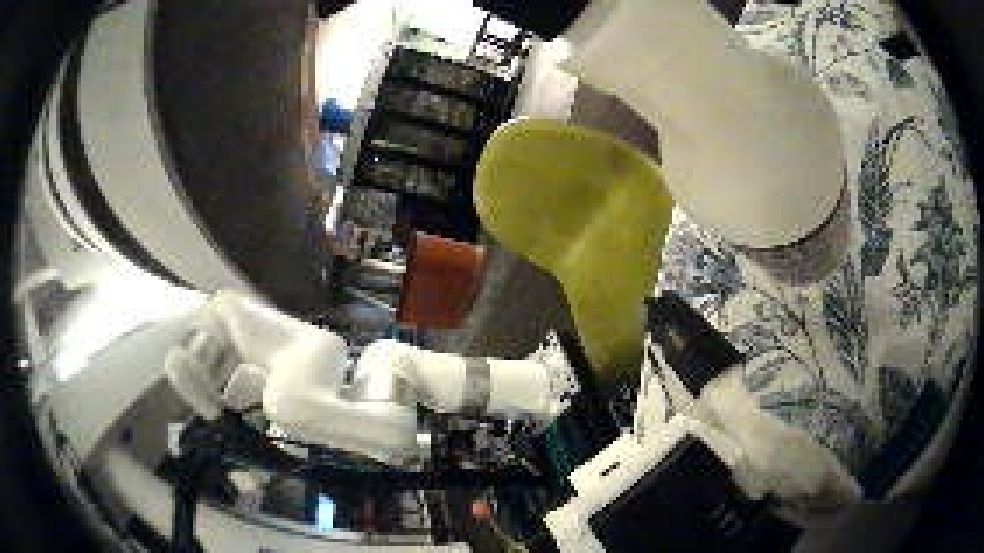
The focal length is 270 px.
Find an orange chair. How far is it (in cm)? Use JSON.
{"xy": [446, 281], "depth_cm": 287.7}
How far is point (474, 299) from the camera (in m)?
3.033
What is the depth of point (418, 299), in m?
2.836
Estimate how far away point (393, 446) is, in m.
0.275
